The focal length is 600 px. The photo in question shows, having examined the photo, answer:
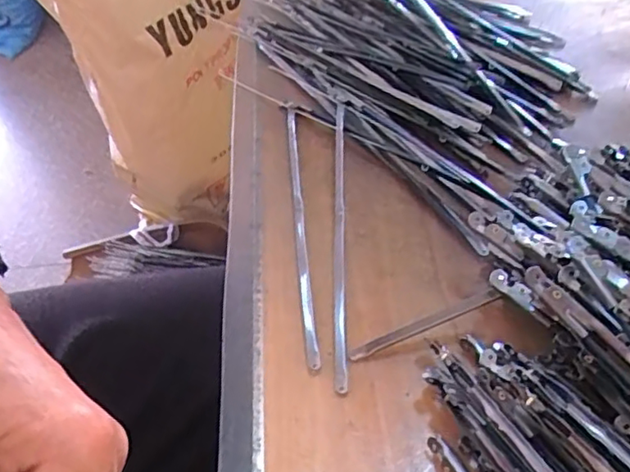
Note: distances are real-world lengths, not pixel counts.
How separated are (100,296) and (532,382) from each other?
235 mm

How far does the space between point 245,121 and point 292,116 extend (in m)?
0.031

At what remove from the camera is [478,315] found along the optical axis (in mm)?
257

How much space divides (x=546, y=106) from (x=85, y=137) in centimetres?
124.7

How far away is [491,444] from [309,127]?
215 millimetres

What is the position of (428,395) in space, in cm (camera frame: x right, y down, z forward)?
(4.4, 6.2, 23.3)

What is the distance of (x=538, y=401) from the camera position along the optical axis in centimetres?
20.3

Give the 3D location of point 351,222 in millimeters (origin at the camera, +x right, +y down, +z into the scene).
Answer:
(18, -7, 297)

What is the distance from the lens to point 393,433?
0.224 meters

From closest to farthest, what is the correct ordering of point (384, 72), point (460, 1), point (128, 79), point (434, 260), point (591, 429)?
point (591, 429) → point (434, 260) → point (384, 72) → point (460, 1) → point (128, 79)

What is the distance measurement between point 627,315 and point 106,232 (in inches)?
44.34

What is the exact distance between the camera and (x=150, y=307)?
33.2 centimetres

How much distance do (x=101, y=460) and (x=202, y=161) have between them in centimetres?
86.0

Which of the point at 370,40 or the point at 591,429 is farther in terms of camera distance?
the point at 370,40

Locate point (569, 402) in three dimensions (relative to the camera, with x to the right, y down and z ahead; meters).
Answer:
(0.084, 0.055, 0.199)

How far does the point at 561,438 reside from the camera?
197 mm

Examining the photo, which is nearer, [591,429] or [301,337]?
[591,429]

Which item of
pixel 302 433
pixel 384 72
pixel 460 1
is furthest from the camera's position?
pixel 460 1

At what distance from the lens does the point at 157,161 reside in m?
0.960

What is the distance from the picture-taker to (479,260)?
0.276 metres

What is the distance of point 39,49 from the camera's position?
1.707 meters

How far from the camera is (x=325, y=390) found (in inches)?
9.38

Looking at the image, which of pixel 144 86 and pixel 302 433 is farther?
pixel 144 86
